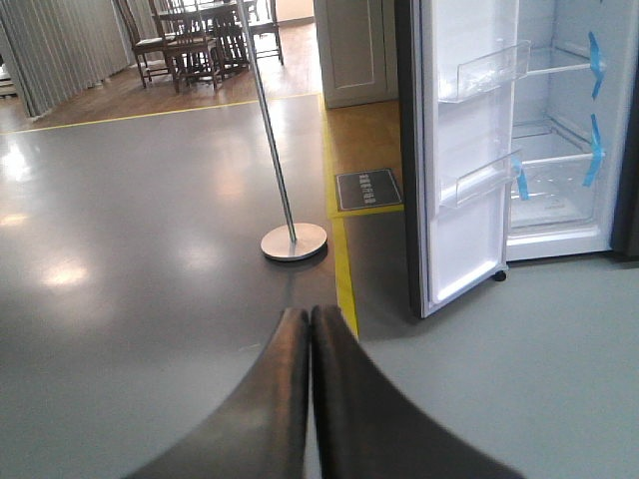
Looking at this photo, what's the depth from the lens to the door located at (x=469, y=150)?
Roughly 128.3 centimetres.
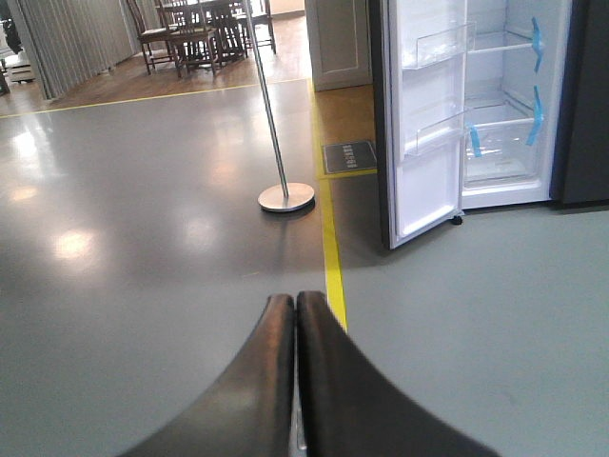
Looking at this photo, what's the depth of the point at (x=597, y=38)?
Roughly 151.8 centimetres.
